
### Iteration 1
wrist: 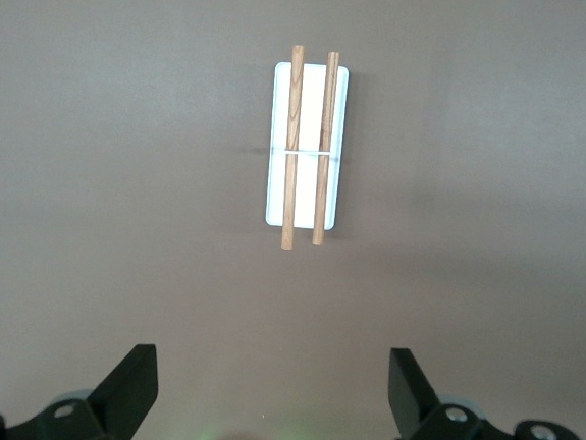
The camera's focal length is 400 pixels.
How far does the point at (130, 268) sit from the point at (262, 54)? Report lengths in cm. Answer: 39.7 cm
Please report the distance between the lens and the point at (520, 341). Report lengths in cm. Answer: 65.0 cm
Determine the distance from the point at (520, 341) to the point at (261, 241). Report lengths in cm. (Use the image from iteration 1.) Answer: 46.3 cm
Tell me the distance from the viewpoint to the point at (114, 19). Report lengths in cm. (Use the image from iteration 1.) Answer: 57.1 cm

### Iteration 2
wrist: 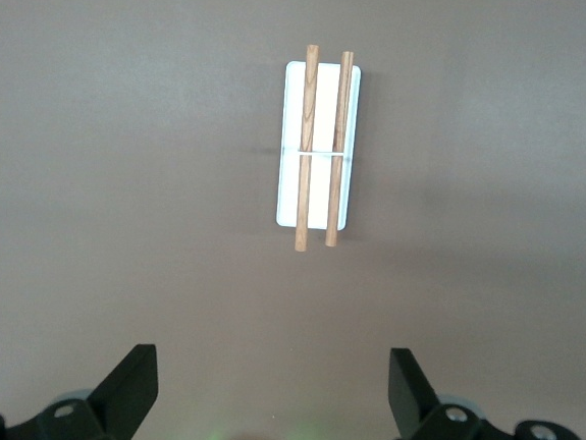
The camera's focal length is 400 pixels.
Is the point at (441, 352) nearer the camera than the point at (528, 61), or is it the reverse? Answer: the point at (528, 61)

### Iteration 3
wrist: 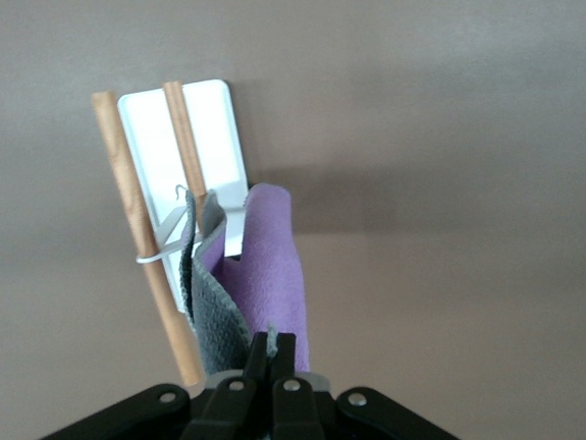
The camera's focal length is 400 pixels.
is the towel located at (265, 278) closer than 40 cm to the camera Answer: yes
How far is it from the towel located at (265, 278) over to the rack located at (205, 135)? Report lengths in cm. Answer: 22.6 cm
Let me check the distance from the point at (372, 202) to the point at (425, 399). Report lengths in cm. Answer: 28.7 cm
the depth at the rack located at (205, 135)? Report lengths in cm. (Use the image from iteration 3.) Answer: 38.8 cm
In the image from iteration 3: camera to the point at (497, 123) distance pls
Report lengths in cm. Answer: 40.1 cm

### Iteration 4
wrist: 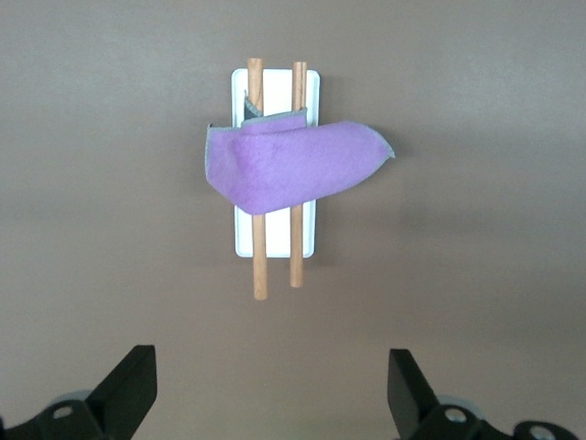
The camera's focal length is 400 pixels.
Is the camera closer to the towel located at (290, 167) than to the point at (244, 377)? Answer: yes
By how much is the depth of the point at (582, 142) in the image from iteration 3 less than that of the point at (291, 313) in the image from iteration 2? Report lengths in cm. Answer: 24.4 cm
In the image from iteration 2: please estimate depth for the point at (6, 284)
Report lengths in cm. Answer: 66.3 cm
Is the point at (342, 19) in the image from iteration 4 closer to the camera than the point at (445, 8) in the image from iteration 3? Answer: no
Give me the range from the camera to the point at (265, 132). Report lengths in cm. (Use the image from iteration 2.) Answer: 59.1 cm
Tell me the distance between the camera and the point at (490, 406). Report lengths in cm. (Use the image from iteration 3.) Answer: 52.3 cm
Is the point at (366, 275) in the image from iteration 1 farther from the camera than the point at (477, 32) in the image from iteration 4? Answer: yes
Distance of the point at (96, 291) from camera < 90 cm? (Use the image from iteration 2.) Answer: yes
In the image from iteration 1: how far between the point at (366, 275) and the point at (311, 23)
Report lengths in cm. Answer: 38.8 cm
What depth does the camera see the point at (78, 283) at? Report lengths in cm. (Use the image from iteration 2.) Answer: 65.8 cm
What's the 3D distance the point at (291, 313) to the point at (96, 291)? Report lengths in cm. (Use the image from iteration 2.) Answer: 32.8 cm
